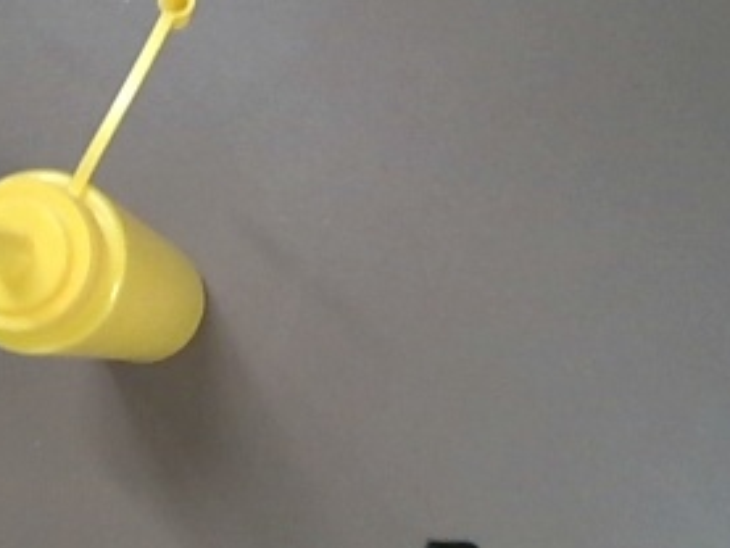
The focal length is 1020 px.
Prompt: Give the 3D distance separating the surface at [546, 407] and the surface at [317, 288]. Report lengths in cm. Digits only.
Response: 9.2

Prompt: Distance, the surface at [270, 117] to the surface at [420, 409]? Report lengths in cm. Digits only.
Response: 12.4

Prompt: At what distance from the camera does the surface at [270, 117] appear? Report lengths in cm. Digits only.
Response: 39.6

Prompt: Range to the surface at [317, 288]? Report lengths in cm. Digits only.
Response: 38.9

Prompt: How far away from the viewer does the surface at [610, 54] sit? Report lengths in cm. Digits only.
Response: 40.1

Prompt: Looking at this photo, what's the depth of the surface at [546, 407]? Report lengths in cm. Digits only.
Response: 38.6

